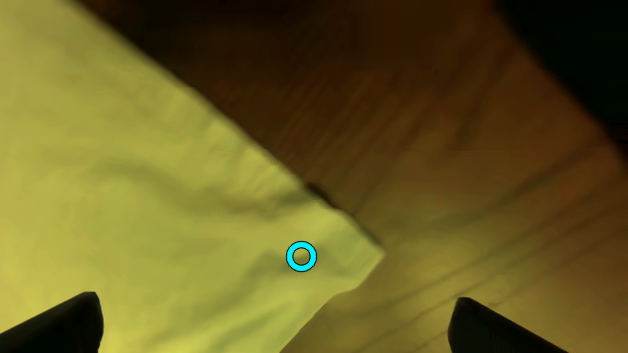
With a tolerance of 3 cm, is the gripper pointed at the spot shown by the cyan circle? No
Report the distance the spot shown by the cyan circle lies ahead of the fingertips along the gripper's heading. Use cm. 10.2 cm
